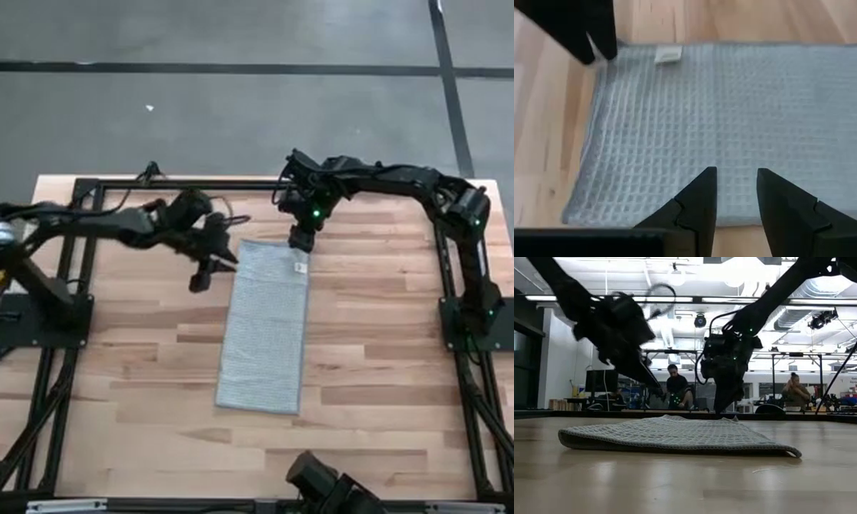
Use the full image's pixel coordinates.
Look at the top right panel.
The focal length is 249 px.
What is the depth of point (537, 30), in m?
0.254
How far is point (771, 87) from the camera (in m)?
0.227
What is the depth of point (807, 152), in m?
0.194
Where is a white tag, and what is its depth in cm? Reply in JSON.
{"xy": [668, 56], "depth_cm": 24.3}
